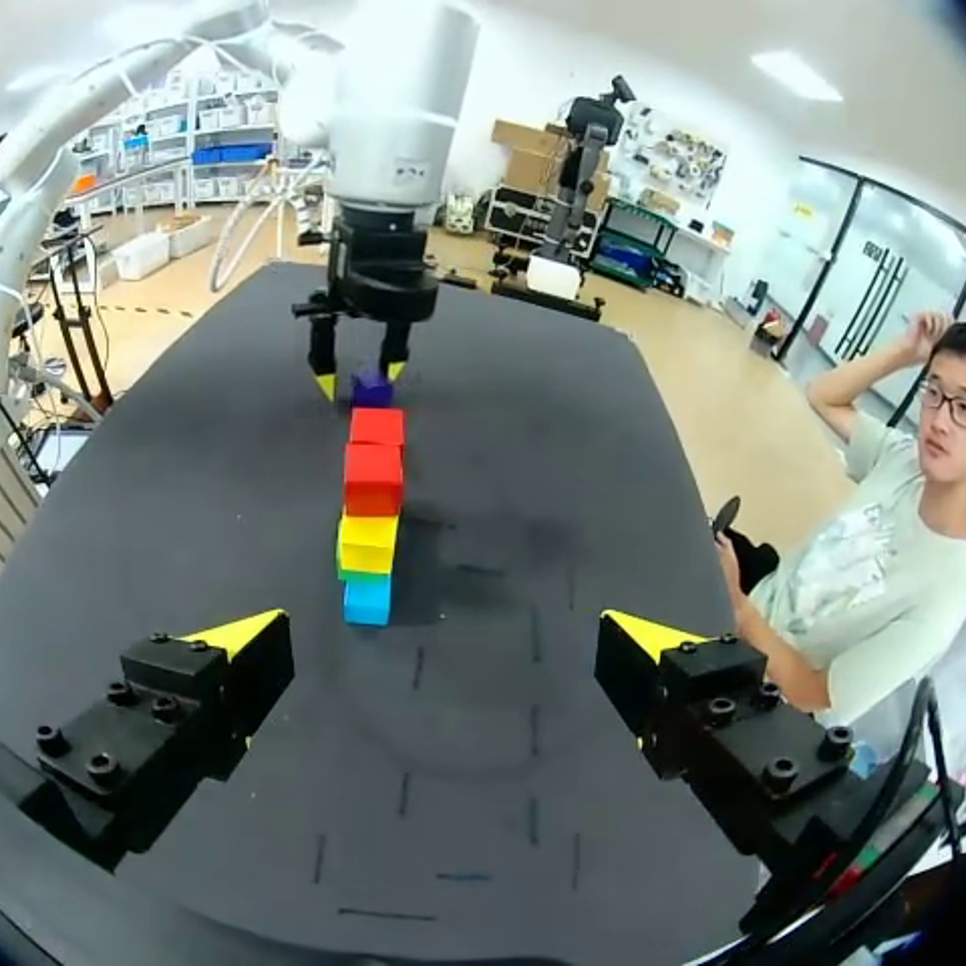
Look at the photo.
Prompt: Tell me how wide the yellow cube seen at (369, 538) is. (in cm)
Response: Approximately 3.1 cm.

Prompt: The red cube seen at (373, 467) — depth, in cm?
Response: That's 22.2 cm.

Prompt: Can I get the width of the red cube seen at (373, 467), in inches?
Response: Roughly 1.2 in.

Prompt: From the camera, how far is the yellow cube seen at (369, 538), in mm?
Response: That's 227 mm.

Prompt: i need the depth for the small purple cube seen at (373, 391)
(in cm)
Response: Maybe 41.6 cm.

